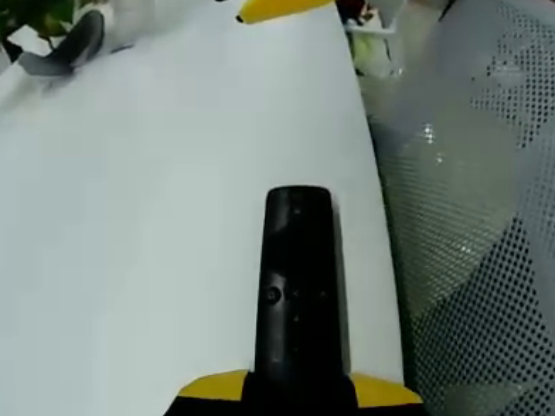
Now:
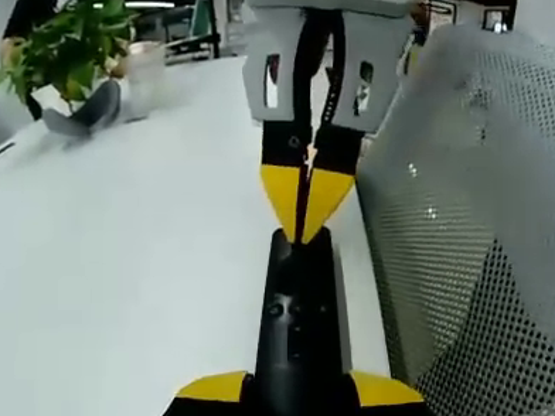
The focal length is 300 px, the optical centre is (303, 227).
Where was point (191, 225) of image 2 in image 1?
[187, 182]
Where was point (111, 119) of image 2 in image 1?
[94, 51]
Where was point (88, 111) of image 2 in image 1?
[69, 46]
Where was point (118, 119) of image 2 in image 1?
[102, 50]
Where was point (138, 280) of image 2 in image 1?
[133, 255]
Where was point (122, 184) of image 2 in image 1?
[108, 130]
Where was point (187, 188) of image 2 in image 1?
[180, 134]
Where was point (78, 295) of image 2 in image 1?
[72, 275]
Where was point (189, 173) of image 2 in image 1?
[181, 113]
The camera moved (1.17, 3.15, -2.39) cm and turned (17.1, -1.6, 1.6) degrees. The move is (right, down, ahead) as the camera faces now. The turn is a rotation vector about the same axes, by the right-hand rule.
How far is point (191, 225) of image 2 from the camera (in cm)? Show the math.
In image 1: (187, 182)
Lens distortion: too large to triangulate
Estimated depth ≈ 22.1 cm
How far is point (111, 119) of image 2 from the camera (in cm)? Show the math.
In image 1: (94, 51)
Lens distortion: too large to triangulate
Estimated depth ≈ 46.1 cm
